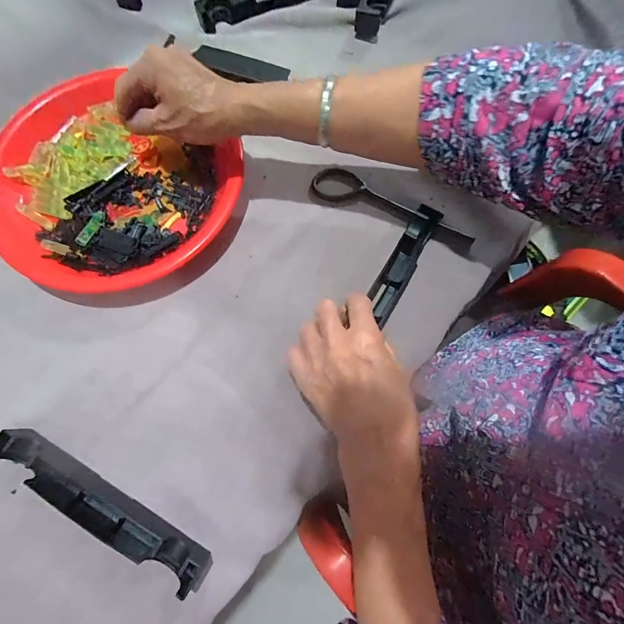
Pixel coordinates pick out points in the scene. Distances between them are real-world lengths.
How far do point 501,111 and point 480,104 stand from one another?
1.6cm

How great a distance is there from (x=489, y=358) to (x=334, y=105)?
29.1cm

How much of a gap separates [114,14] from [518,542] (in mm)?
686

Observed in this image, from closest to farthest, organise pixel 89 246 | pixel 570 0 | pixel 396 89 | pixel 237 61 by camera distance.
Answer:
1. pixel 396 89
2. pixel 89 246
3. pixel 237 61
4. pixel 570 0

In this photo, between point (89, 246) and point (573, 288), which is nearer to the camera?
point (89, 246)

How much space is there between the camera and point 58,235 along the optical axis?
329mm

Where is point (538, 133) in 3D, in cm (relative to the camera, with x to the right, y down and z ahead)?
(15.6, -12.4, 24.2)

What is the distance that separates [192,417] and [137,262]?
0.157m

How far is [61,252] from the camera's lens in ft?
1.049

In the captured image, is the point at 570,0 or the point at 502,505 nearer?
the point at 502,505

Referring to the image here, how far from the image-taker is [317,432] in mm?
286

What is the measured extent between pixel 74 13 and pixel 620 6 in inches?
28.19

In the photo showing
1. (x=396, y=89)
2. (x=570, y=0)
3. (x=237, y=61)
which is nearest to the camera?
(x=396, y=89)

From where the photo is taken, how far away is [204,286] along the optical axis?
33.3 centimetres

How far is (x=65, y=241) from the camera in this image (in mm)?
324

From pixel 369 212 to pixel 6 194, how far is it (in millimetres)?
374

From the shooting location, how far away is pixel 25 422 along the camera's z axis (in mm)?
294

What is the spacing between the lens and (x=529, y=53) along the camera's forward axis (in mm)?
232

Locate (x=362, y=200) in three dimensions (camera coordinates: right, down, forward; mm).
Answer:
(53, -119, 366)

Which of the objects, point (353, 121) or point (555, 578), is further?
point (353, 121)

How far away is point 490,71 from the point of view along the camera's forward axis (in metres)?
0.237

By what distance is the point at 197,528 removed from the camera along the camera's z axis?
27.0 centimetres

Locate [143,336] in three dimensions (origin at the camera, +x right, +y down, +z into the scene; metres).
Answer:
(-0.164, 0.024, 0.313)
